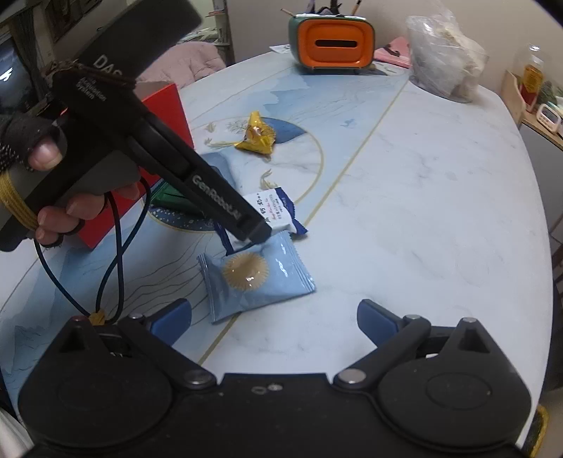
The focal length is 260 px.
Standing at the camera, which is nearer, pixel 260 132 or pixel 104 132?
pixel 104 132

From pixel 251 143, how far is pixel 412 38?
0.510 metres

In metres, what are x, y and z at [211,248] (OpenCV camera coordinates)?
(-0.061, 0.008, 0.240)

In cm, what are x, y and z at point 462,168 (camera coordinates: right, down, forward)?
(26.0, -9.9, 28.9)

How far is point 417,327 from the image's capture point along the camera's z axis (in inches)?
3.09

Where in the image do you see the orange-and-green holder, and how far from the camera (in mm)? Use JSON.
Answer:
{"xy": [332, 44], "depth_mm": 456}

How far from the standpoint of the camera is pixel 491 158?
305 millimetres

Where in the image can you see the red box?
[165,116]

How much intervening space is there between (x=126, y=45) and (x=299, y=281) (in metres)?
0.199

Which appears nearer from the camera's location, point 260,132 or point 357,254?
point 357,254

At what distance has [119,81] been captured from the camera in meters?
0.090

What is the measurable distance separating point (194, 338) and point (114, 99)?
17.2 centimetres

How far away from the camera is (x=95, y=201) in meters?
0.134

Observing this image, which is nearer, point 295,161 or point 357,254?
point 357,254

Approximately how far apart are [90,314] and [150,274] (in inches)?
3.04

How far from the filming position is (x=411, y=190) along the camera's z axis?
26.8 centimetres

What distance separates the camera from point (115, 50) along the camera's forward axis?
7.9cm

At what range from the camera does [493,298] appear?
17.9cm

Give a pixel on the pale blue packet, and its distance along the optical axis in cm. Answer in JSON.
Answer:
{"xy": [257, 277], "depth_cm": 20.6}

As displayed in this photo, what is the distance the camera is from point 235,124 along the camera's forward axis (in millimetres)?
381
